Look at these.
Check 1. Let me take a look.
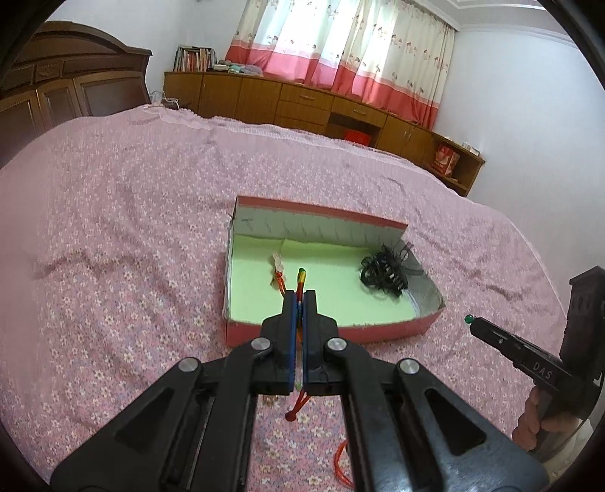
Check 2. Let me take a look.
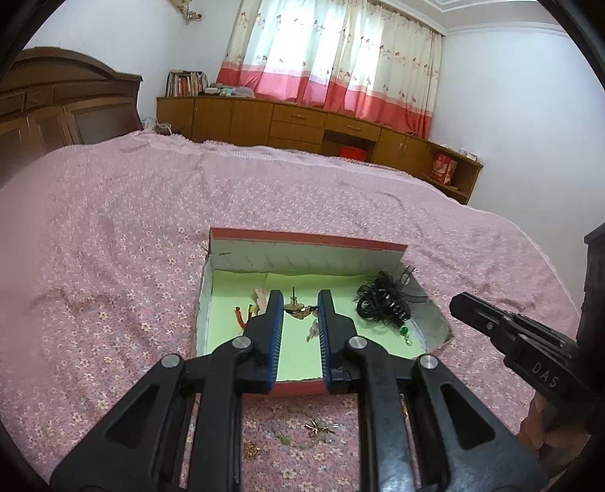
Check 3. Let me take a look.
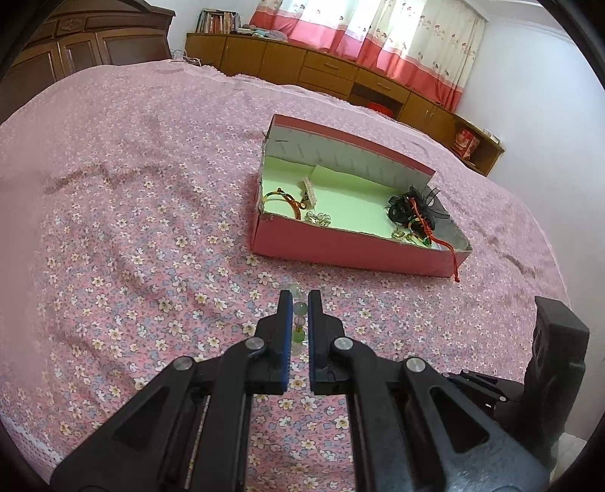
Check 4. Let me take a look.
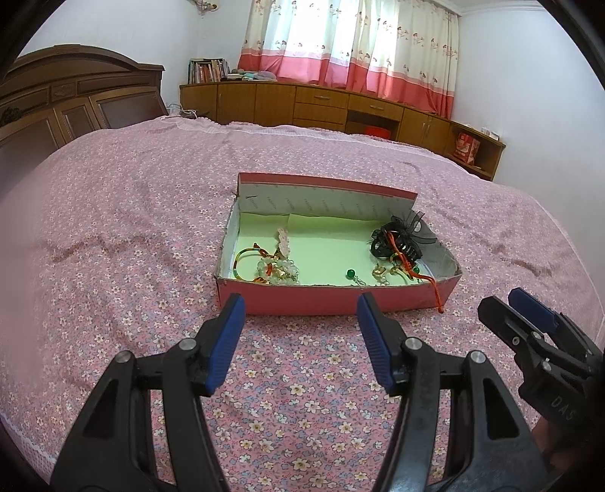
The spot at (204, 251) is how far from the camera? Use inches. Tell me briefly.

That's 10.4 inches.

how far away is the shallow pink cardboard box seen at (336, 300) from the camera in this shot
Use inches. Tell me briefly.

Around 8.1 inches.

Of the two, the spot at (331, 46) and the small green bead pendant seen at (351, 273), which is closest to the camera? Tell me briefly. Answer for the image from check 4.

The small green bead pendant seen at (351, 273) is closest.

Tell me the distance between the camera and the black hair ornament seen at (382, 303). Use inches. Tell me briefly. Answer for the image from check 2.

The depth is 10.6 inches.

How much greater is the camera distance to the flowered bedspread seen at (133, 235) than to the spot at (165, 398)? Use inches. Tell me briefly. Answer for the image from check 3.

The flowered bedspread seen at (133, 235) is 4.8 inches farther back.

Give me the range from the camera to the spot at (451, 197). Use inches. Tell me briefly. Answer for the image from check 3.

Maybe 17.1 inches.

